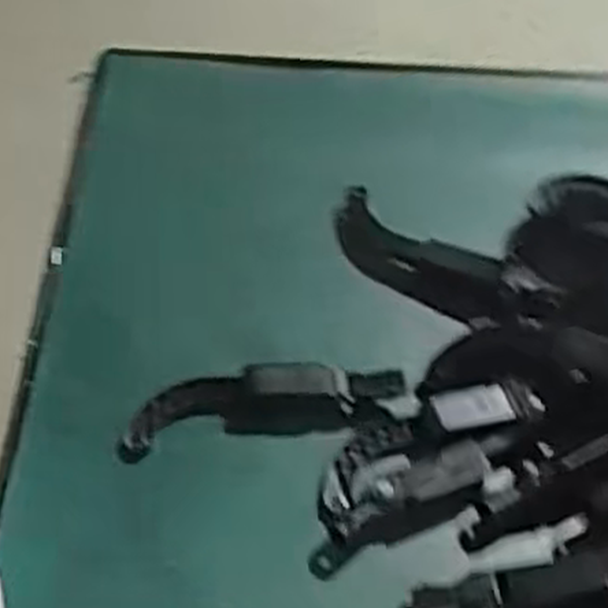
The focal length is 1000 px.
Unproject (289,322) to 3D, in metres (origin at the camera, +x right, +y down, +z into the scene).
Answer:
(-0.010, 0.013, 0.705)

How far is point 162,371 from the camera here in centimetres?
68.5

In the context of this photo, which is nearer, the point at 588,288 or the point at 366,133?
the point at 588,288

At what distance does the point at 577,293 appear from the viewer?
2.437ft

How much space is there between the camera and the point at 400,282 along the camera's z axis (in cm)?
73.8

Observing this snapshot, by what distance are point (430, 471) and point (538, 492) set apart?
71mm

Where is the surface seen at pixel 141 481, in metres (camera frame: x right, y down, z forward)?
(-0.103, 0.112, 0.637)

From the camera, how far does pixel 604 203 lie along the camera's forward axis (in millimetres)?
766

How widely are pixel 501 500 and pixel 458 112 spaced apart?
37.2 centimetres

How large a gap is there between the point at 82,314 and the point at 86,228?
0.075 meters

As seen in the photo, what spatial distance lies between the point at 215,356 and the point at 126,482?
0.351ft

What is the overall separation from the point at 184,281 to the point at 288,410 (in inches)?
5.05

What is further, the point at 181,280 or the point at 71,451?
the point at 181,280

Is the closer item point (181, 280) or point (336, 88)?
point (181, 280)

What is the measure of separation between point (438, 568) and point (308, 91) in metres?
0.430

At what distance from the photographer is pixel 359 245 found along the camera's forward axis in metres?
0.747

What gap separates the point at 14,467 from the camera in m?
0.652

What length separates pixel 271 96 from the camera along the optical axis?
0.852 meters

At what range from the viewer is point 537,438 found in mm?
667

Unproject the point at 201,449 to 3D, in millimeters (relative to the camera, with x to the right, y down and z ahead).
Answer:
(-66, 94, 653)

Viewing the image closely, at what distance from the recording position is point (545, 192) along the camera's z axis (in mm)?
786

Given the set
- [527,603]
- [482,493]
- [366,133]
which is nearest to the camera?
[527,603]

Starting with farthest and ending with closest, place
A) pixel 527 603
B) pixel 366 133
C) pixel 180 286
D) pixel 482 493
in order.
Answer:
pixel 366 133, pixel 180 286, pixel 482 493, pixel 527 603
